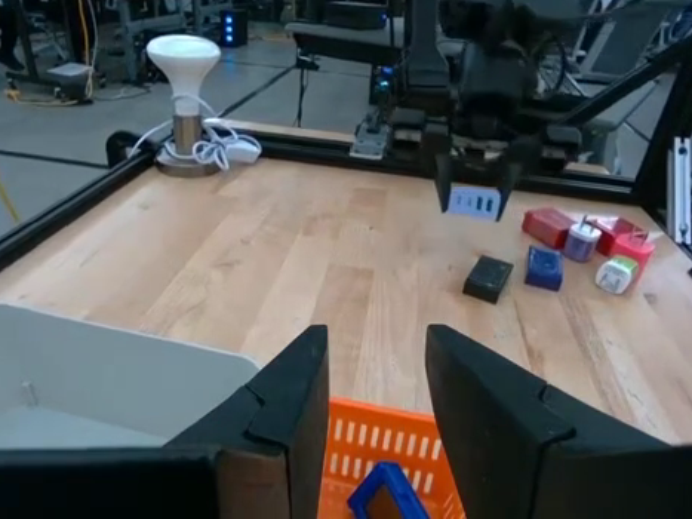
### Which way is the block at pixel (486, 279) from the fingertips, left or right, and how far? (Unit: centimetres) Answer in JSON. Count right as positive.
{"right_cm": 14}

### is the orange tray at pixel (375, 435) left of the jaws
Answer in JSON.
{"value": false}

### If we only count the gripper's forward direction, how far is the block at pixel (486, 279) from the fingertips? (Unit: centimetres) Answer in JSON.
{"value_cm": 34}

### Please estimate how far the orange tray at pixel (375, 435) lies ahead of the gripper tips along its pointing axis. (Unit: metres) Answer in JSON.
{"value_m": 0.13}

